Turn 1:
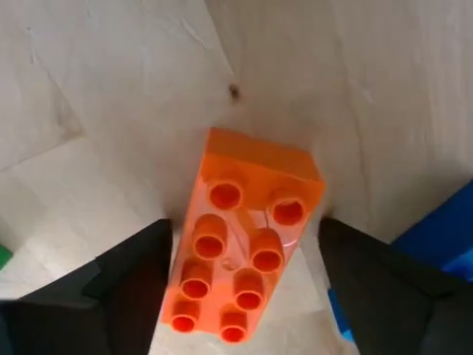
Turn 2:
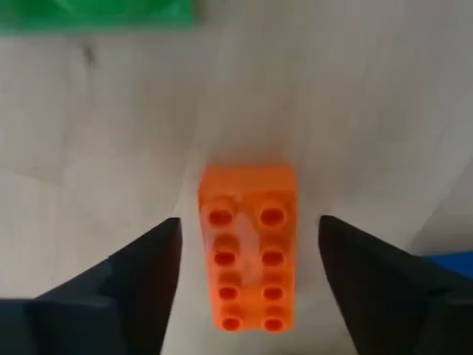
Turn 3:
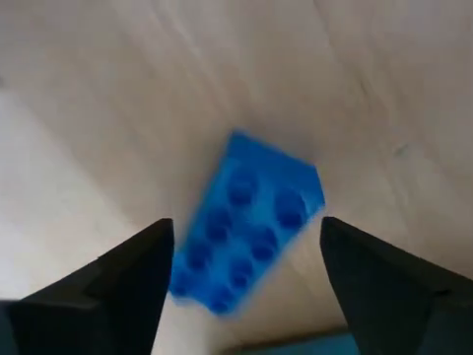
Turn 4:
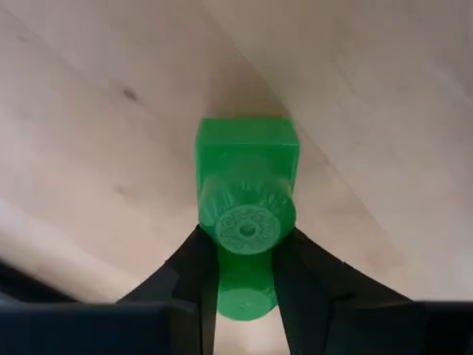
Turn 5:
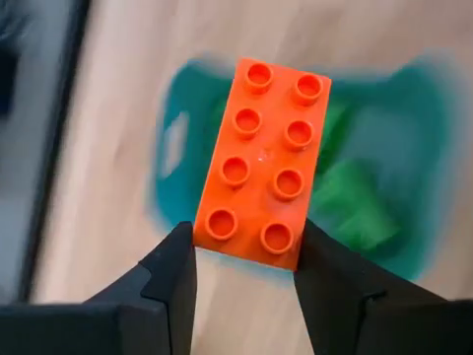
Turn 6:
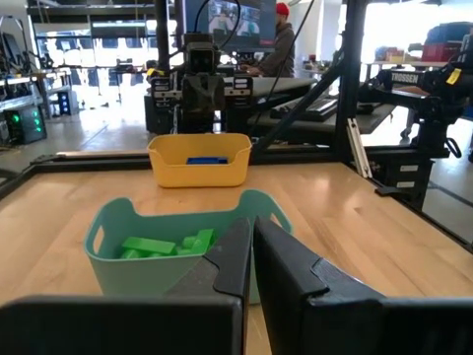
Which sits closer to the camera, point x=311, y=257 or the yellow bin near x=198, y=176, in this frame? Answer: Point x=311, y=257 is closest.
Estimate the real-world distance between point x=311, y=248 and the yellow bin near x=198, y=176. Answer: Approximately 27.2 centimeters.
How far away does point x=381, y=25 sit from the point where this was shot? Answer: It's about 409.1 centimeters away.
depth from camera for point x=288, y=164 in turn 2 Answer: Somewhere near 11.4 centimeters.
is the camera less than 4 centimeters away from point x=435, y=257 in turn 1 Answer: No
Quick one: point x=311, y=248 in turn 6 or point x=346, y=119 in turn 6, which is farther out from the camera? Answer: Point x=346, y=119 in turn 6 is the farther one.
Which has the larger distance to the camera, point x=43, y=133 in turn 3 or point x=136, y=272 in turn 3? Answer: Point x=43, y=133 in turn 3, it's more distant.
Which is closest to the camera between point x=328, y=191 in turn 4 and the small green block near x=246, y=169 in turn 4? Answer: The small green block near x=246, y=169 in turn 4 is closer to the camera.
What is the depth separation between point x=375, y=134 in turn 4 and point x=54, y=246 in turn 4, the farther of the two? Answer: Close to 7.0 centimeters.
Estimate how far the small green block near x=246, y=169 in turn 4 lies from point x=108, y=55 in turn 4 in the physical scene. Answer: Roughly 5.8 centimeters in a straight line.
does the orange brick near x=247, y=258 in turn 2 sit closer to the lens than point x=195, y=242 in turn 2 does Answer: Yes
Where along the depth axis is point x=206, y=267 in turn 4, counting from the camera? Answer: 7.0 centimeters or so.
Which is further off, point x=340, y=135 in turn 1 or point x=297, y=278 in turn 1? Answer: Point x=297, y=278 in turn 1 is farther.
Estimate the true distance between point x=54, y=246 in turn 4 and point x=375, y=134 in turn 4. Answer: Close to 17.5 centimeters.
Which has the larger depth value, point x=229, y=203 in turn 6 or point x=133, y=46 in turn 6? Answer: It's point x=133, y=46 in turn 6.
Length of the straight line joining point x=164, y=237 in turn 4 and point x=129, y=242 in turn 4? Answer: Approximately 2.2 centimeters.
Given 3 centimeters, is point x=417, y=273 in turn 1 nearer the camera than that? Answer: No
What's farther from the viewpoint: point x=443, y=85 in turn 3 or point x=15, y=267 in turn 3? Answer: Looks like point x=15, y=267 in turn 3.
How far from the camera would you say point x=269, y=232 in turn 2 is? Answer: It's 10.3 centimeters away.
